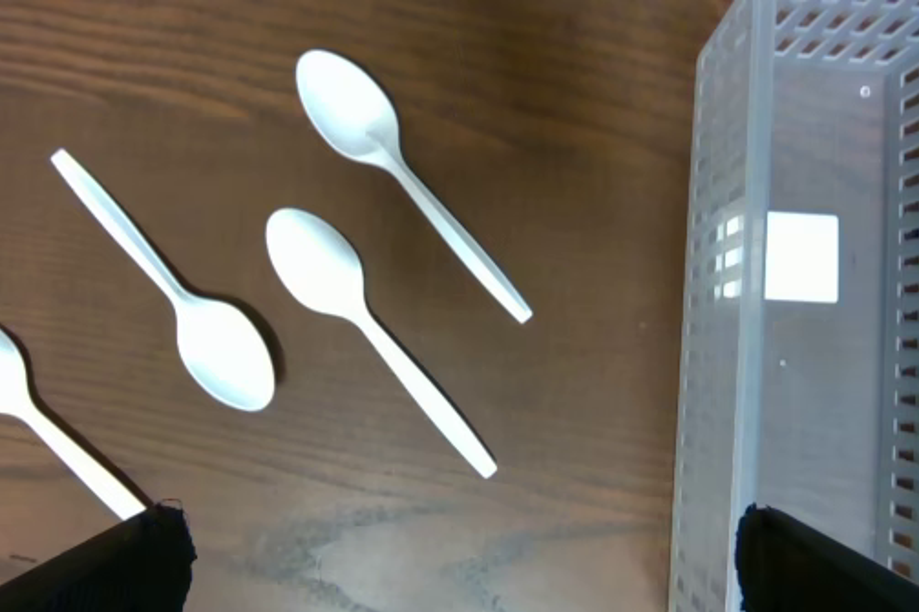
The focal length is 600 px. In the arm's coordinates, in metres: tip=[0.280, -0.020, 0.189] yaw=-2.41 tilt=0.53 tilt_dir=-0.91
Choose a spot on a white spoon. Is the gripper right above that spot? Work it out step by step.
White spoon: at (313, 254)
Where the gripper would land: (437, 427)
Error right in the picture ≈ -0.064 m
Error up in the picture ≈ 0.084 m
Picture right, in the arm's axes = (cos(yaw), sin(yaw)) = (cos(-2.41), sin(-2.41)) = (-0.744, -0.668)
Picture up, in the arm's axes = (-sin(yaw), cos(yaw)) = (0.668, -0.744)
Move = error right × picture right + error up × picture up = -0.064 × (-0.744, -0.668) + 0.084 × (0.668, -0.744) = (0.104, -0.020) m
Target = tip + move = (0.280, -0.020) + (0.104, -0.020) = (0.384, -0.040) m
Distance to move = √(0.104² + (-0.020)²) = 0.106 m
Lined up (within 0.02 m)? 0.106 ≥ 0.02, so no
